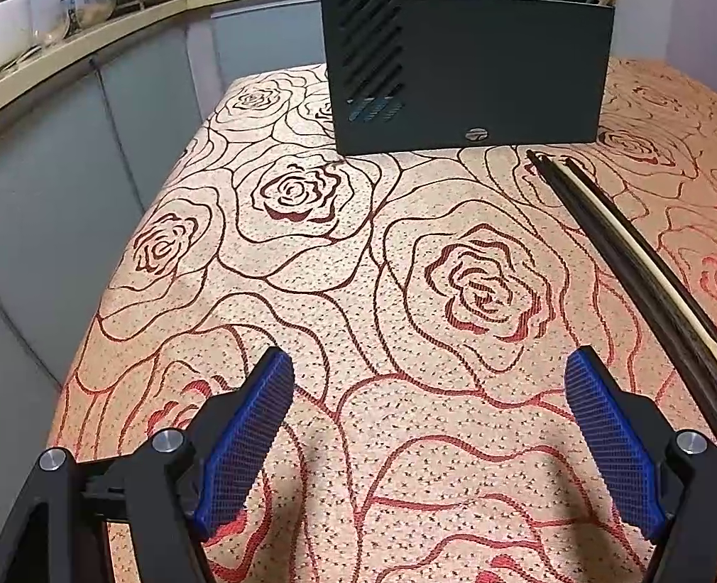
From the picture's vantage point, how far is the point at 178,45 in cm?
96.0

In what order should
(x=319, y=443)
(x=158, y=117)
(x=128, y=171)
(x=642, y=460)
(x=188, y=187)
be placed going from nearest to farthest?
(x=642, y=460) → (x=319, y=443) → (x=188, y=187) → (x=128, y=171) → (x=158, y=117)

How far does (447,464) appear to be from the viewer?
14.0cm

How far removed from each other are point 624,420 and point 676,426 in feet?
0.284

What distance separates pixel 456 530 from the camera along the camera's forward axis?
0.402 feet

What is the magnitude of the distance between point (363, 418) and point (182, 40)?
46.70 inches

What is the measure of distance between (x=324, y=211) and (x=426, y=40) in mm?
132

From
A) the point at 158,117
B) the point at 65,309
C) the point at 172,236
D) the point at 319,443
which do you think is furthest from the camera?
the point at 158,117

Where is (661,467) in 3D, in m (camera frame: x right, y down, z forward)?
(0.055, 0.036, 0.063)

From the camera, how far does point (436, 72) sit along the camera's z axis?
26.8 cm

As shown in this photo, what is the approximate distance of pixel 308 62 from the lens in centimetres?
105.3

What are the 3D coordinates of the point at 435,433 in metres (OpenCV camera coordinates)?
(0.026, 0.051, 0.149)

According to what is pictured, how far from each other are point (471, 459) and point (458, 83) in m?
0.244

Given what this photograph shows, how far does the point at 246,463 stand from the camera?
0.090 m

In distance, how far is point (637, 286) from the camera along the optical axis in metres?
0.180

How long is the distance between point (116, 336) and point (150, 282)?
1.61 inches

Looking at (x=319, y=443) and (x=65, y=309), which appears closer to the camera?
(x=319, y=443)

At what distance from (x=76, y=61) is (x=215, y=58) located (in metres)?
0.548

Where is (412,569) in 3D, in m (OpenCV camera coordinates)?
(0.013, 0.086, 0.115)

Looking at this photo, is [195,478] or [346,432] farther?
[346,432]

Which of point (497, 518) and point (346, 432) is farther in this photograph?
point (346, 432)

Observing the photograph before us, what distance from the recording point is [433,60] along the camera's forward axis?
26.2 cm

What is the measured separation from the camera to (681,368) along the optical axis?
0.144 m
